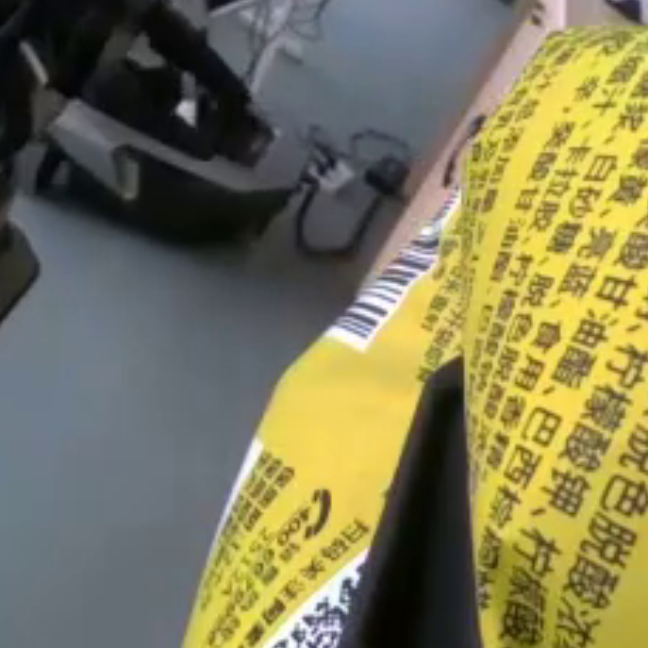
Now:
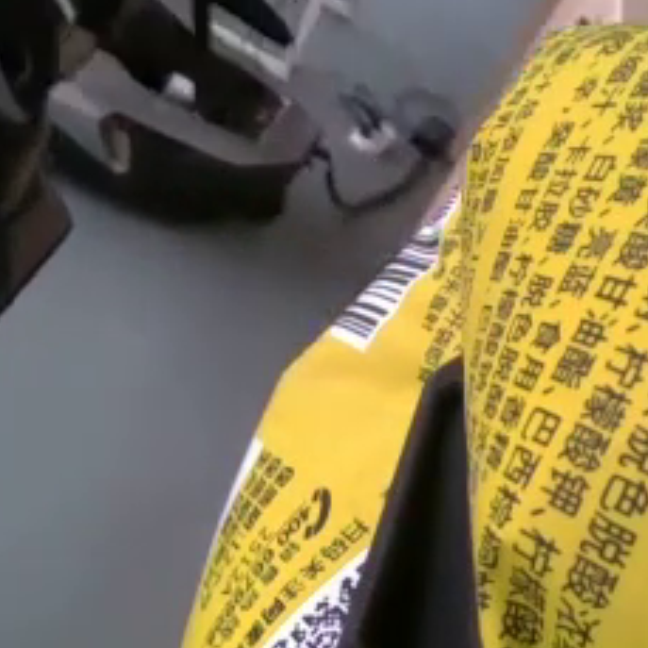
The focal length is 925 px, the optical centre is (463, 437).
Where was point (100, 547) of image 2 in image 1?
[62, 581]
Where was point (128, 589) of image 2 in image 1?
[90, 623]
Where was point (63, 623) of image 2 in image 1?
out of view
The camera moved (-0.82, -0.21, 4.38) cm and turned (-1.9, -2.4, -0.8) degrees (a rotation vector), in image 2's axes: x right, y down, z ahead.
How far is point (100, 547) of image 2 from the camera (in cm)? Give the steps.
In image 1: (62, 581)
Lens distortion: small
Corrected for the turn = (62, 581) rotated by (1.9, 2.4, 0.8) degrees = (107, 542)
Disparity in x = 107 − 100 = 7 px, too small to triangulate
Estimated depth ≈ 139.9 cm
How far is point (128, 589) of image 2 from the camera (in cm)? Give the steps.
In image 1: (90, 623)
Lens distortion: small
Corrected for the turn = (90, 623) rotated by (1.9, 2.4, 0.8) degrees = (134, 584)
Disparity in x = 134 − 128 = 6 px, too small to triangulate
Estimated depth ≈ 136.9 cm
